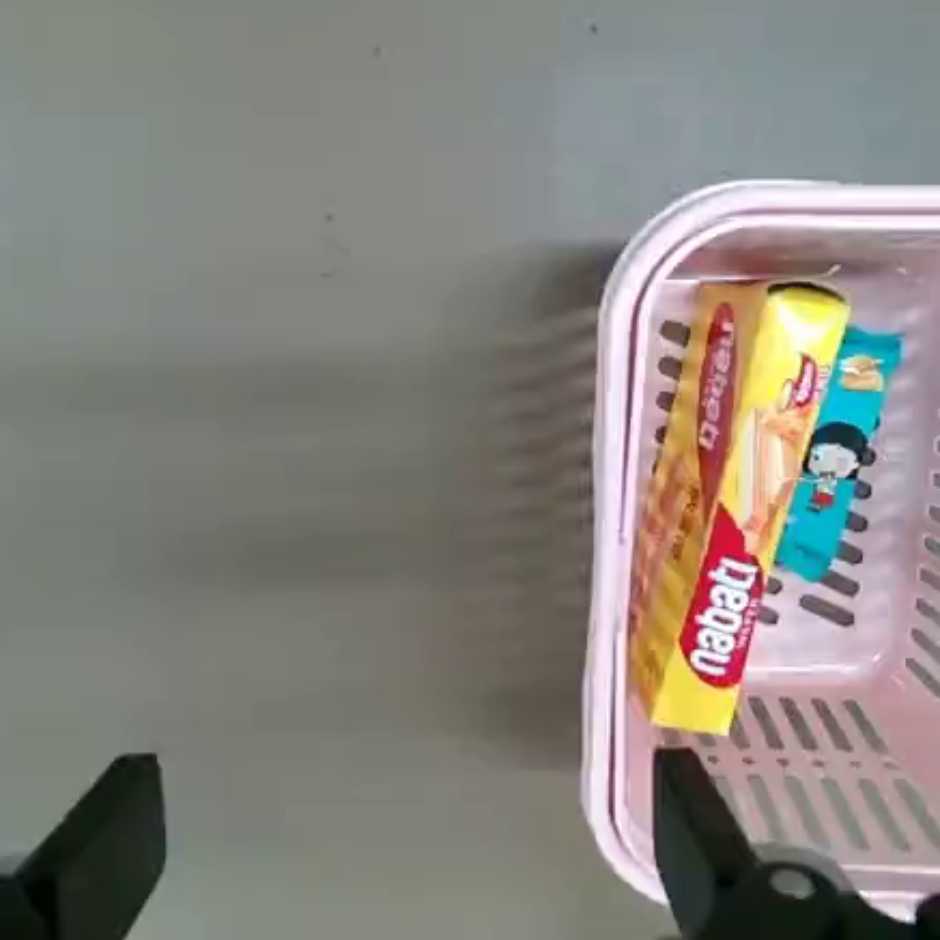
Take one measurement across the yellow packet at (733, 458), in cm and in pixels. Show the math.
Actual size: about 19.9 cm
Endpoints: (668, 726), (777, 283)
Size in pixels = sqrt((777 - 668)^2 + (726 - 283)^2) = 456 px
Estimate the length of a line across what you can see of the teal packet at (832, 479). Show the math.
Actual size: about 12.5 cm
Endpoints: (802, 577), (877, 335)
Size in pixels = sqrt((877 - 802)^2 + (577 - 335)^2) = 253 px
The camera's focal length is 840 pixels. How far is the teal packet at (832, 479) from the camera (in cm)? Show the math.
Distance from the camera = focal length * actual size / size in pixels = 840 * 12.5 / 253 = 41.5 cm
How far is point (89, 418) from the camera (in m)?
0.454
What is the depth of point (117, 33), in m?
0.405
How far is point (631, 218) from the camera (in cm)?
41.1
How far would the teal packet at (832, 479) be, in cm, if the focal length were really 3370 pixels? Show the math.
Distance from the camera = focal length * actual size / size in pixels = 3370 * 12.5 / 253 = 166.5 cm
